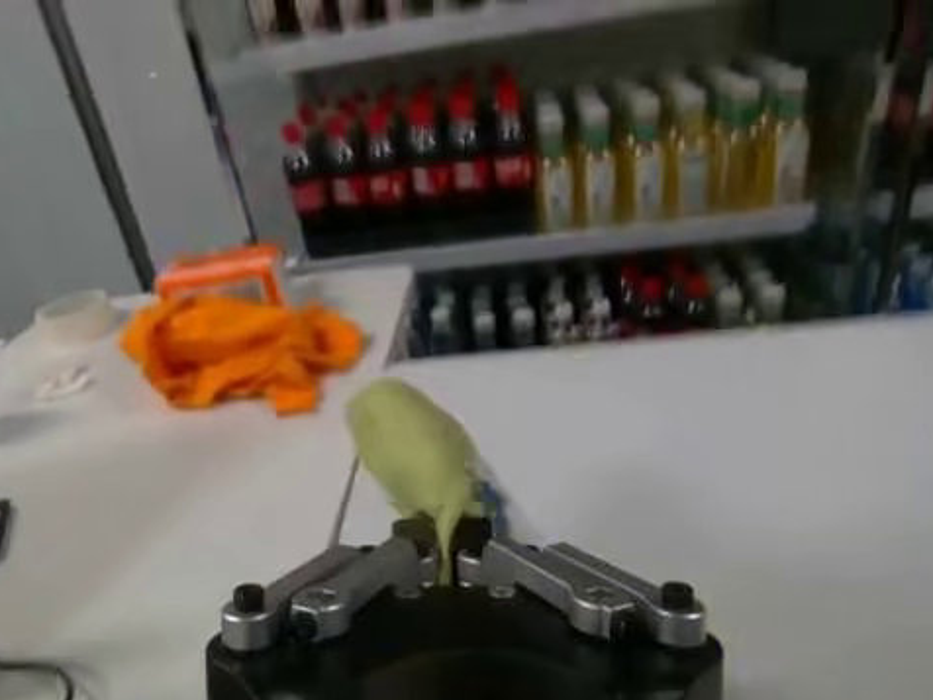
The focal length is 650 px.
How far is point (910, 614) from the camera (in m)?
0.34
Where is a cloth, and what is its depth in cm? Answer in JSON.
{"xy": [216, 346], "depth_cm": 68.1}
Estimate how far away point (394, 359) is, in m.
0.71
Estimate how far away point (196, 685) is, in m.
0.38
